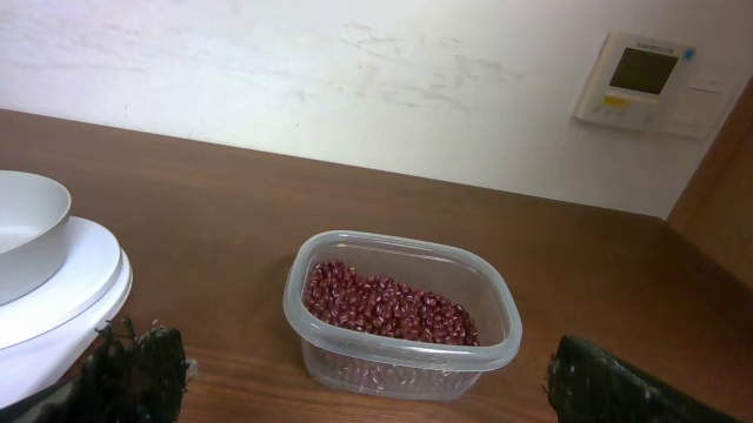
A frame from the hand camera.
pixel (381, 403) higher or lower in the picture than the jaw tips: lower
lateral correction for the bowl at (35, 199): left
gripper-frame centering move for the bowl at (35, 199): left 258 mm; down 40 mm
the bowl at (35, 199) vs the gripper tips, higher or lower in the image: higher
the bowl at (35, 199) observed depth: 287 mm
